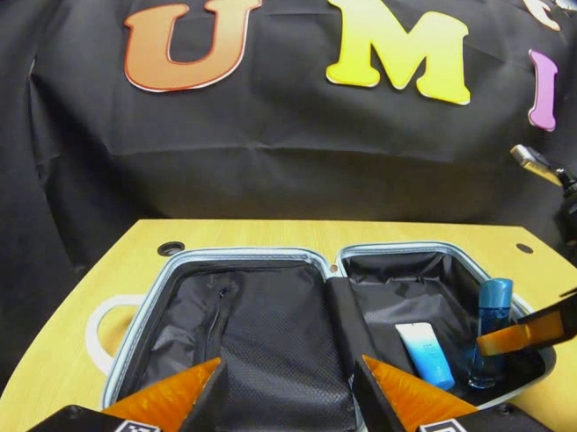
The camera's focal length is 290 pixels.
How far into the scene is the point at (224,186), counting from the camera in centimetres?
~56.9 centimeters
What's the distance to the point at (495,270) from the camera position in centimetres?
~44.6 centimeters
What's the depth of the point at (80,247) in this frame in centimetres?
~57.6 centimeters
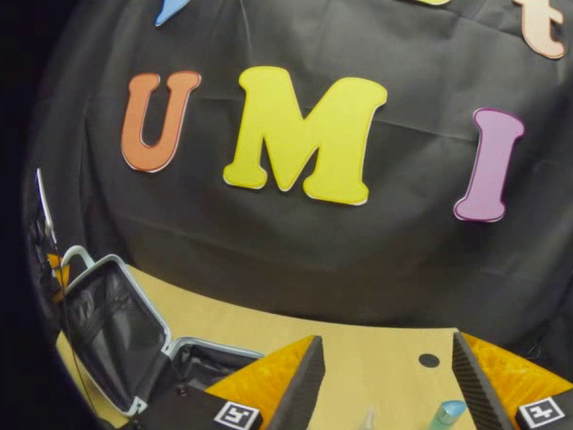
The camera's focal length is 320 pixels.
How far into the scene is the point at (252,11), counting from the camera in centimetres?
~70.5 centimeters
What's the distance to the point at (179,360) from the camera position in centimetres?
~58.2 centimeters
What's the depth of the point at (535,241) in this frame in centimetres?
~70.3 centimeters
